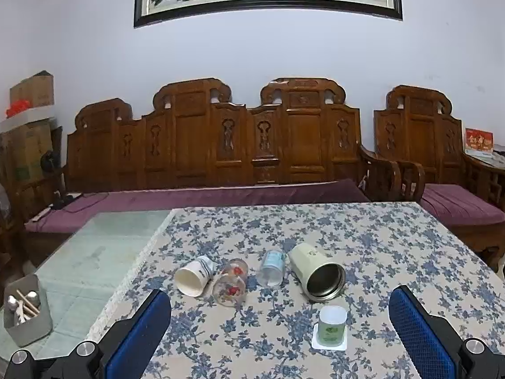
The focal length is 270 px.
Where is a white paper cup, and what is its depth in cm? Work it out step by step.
Position in the image: (193, 276)
Edge pixels: (185, 265), (206, 286)
Size in the image = √((206 − 185)² + (286 − 265)²) = 30 px
True size ≈ 6.4 cm
Distance = focal length × true size ÷ size in the image = 270 × 6.4 ÷ 30 = 57.6 cm
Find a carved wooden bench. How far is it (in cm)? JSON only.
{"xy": [215, 151], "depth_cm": 162.7}
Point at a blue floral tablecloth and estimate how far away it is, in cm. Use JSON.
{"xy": [281, 378], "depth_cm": 37.6}
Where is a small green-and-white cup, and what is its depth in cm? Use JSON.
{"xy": [331, 327], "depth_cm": 41.5}
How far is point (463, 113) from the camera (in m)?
1.57
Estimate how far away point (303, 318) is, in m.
0.51
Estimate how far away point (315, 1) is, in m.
1.34
